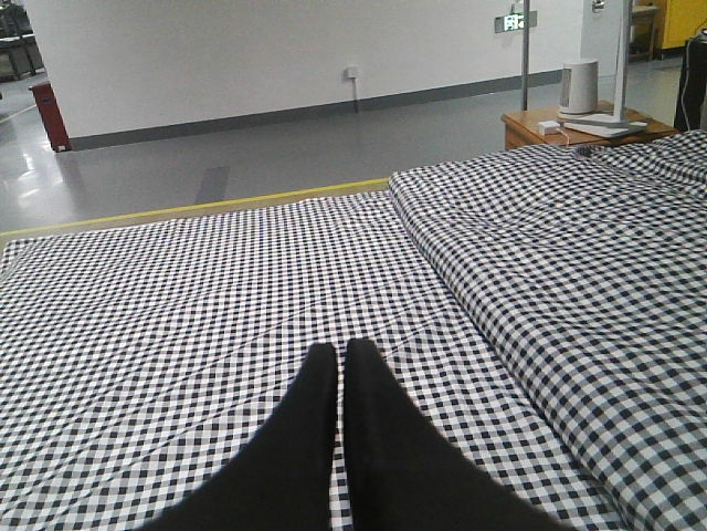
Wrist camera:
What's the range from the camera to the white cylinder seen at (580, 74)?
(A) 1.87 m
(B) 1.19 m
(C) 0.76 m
(A)
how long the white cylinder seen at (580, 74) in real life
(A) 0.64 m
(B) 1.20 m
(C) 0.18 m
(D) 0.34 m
(C)
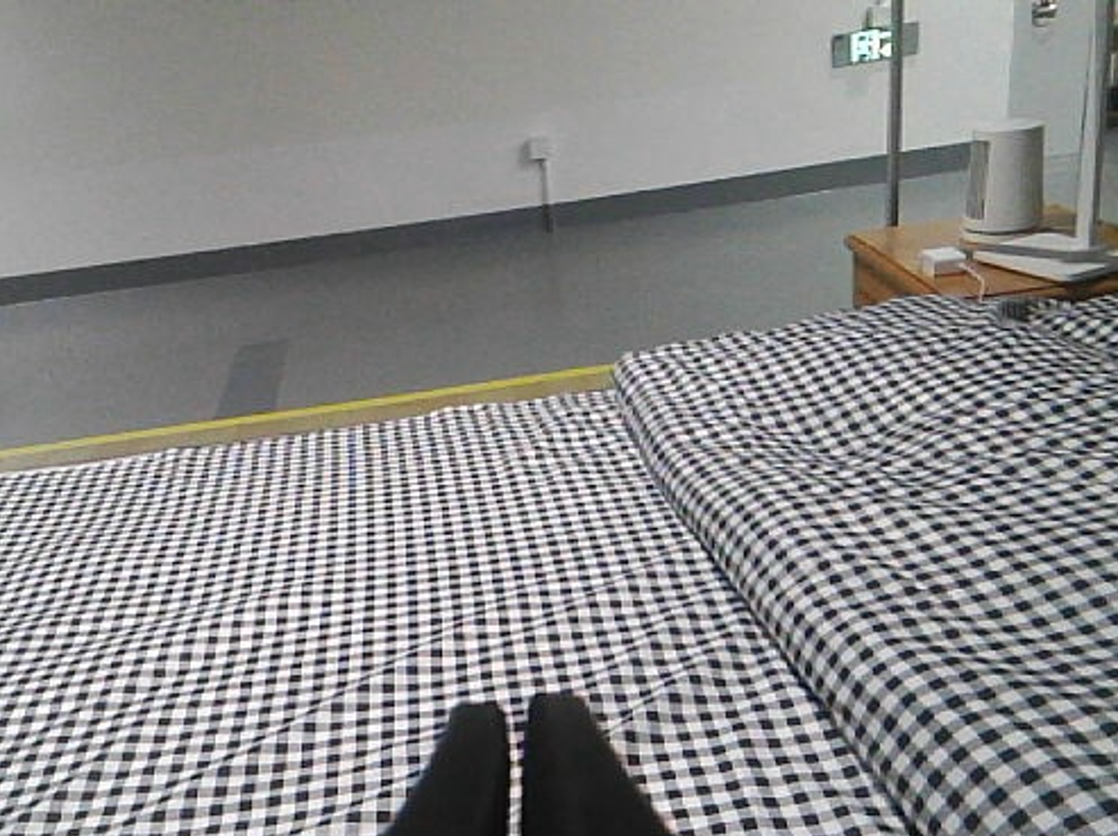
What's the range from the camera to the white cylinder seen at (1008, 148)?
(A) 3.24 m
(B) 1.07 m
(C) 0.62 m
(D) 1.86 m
(D)
